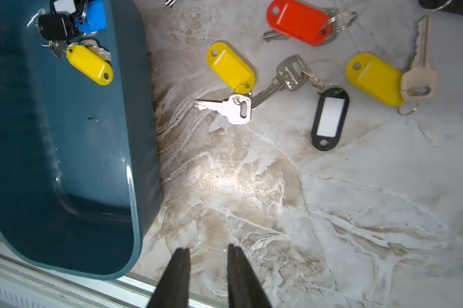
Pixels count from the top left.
(1) Which way should I jog the tool to line it up with the yellow tag seen at <82, 57>, left or right? Tell me briefly.
Solution: left
(2) what's the in-plane offset to the black tag seen at <334, 100> from the tool tip's line
Answer in a sentence.
Solution: The move is 97 mm to the right and 33 mm up.
(3) What is the forward (approach-axis) distance from the jaw tips to the blue tag seen at <93, 24>? Tell me briefly.
Solution: 159 mm in the pointing direction.
(4) Can you tell me the distance from the gripper's fingers to the yellow-tagged key seen at <370, 74>? Tell me briefly.
Solution: 166 mm, roughly.
(5) Move the jaws to point at the blue tag seen at <93, 24>: how far each way? Tell me briefly.
Solution: Approximately 108 mm to the left and 83 mm up.
(6) Where is the yellow tag seen at <82, 57> vertically relative to where my hand is pointing, in the wrist camera image? Answer in a sentence.
Solution: It's 56 mm up.
(7) Checking: how far is the yellow tag seen at <82, 57> from my camera right now? Tell me briefly.
Solution: Approximately 209 mm.
